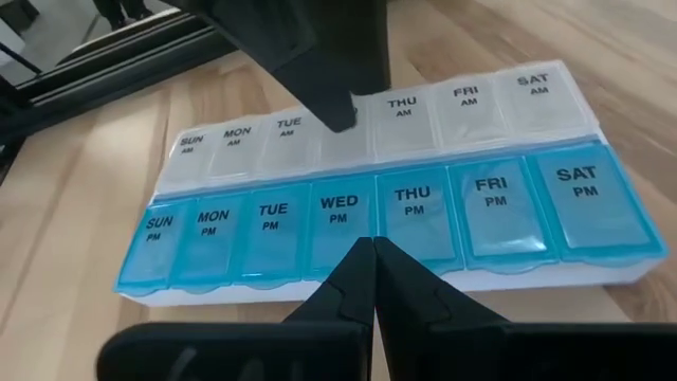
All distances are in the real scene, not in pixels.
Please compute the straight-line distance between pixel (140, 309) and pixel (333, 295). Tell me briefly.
9.9 cm
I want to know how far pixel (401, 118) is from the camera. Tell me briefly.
Close to 13.5 cm.
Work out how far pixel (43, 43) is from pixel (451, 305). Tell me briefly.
approx 36.7 cm
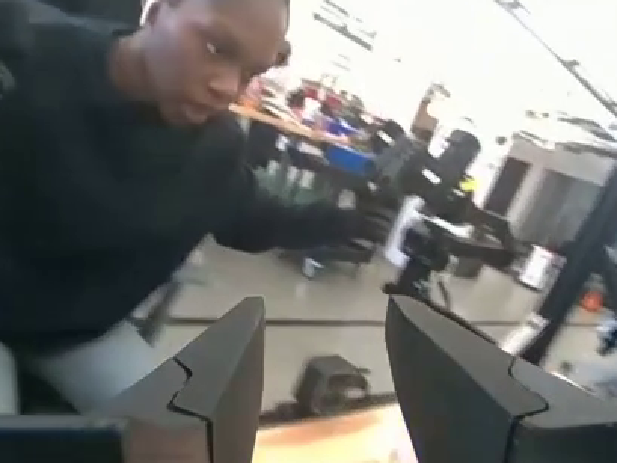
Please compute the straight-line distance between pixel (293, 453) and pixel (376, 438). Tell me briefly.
10.5 cm
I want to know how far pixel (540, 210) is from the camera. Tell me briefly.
Close to 437.0 cm.
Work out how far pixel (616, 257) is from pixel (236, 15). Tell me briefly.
approx 59.8 cm
